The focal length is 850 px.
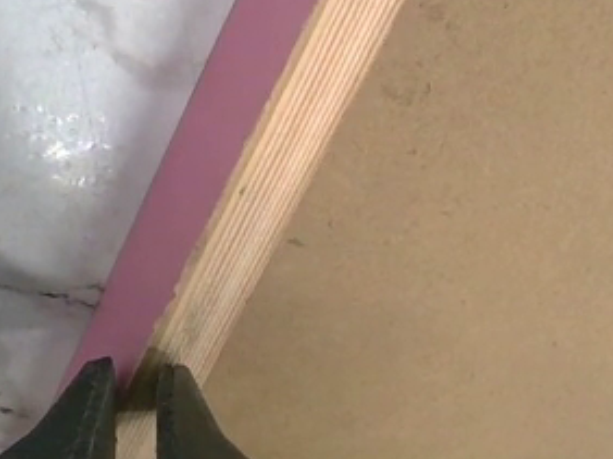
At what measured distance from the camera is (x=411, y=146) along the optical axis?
17.7cm

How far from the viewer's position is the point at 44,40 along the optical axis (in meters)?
0.127

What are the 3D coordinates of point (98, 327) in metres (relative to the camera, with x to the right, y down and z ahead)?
(-0.039, 0.018, 0.154)

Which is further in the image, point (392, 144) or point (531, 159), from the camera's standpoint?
point (531, 159)

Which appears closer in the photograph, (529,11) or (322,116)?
(322,116)

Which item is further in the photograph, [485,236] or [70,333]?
[485,236]

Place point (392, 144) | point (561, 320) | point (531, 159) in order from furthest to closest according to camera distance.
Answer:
1. point (561, 320)
2. point (531, 159)
3. point (392, 144)

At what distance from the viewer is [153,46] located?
0.450 ft

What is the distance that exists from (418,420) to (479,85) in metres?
0.092

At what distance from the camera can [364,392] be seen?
20.9 cm

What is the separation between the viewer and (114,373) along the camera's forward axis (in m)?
0.148

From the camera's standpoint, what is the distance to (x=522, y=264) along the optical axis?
0.214 m

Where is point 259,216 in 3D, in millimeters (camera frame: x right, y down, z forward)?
(-8, -2, 146)

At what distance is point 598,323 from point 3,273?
0.548 feet

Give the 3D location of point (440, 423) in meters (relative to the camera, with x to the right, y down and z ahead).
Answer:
(0.035, 0.051, 0.231)

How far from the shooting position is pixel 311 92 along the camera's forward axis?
0.454 feet

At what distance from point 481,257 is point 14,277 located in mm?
110

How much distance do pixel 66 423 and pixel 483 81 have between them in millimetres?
111

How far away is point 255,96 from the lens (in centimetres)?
13.6

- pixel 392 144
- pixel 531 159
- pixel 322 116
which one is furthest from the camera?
pixel 531 159

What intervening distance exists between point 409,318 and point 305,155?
0.071 meters

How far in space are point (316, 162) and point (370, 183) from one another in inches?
1.12

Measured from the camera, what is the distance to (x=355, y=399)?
0.209m
